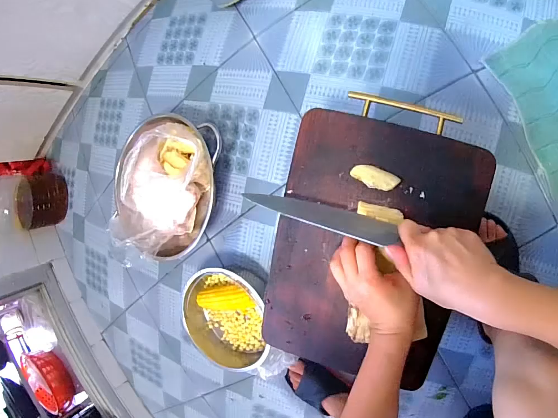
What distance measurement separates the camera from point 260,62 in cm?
65.3

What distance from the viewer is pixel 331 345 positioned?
46.1 centimetres

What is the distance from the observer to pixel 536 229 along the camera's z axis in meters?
0.456

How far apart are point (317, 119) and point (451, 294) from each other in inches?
10.76

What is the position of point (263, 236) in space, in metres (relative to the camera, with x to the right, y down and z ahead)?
(-0.032, 0.054, 0.677)

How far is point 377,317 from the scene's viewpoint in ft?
1.231

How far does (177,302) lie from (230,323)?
17.0cm

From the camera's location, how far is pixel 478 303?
0.278 meters

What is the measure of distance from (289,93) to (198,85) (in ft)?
0.749

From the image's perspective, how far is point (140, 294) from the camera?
2.809 ft

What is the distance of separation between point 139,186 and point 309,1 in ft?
1.653

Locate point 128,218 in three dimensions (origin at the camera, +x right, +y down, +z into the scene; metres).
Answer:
(-0.343, 0.012, 0.719)

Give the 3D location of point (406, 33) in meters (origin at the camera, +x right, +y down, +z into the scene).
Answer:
(0.204, -0.324, 0.527)

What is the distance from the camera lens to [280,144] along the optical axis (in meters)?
0.648

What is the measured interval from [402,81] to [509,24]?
235mm

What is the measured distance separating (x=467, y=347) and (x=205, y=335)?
1.892ft

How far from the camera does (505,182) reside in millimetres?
479

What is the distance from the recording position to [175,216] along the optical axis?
0.683 m
